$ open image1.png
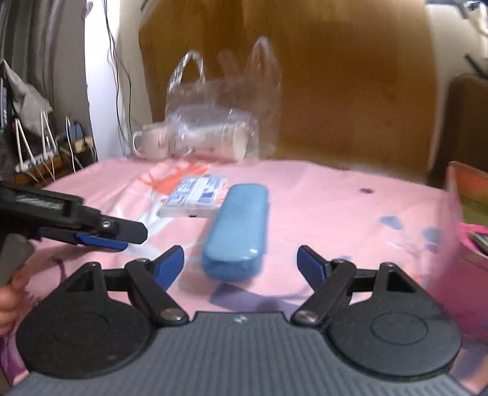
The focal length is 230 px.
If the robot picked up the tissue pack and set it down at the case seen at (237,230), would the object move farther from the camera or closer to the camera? closer
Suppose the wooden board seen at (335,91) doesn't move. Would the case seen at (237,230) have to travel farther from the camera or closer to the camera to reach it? farther
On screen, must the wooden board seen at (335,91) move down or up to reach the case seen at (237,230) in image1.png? down
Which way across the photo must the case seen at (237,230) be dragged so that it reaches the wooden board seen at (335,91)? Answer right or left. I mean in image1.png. right
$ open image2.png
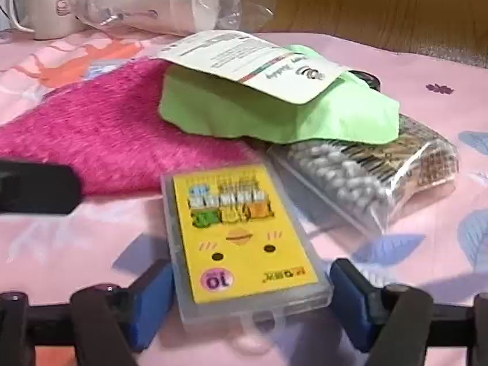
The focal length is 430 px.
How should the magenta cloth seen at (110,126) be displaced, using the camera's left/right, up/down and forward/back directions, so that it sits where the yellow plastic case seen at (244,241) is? right by 0.082 m, down by 0.050 m and back by 0.091 m
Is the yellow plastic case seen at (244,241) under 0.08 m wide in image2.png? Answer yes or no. yes
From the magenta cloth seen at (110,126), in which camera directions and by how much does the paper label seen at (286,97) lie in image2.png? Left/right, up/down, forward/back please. right by 0.102 m, up by 0.011 m and back by 0.030 m
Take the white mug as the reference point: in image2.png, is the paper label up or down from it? down
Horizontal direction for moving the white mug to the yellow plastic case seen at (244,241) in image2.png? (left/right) right
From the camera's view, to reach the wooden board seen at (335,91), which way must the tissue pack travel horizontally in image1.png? right
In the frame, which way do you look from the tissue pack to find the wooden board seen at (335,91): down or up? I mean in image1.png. up
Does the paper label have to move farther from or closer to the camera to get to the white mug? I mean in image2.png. farther
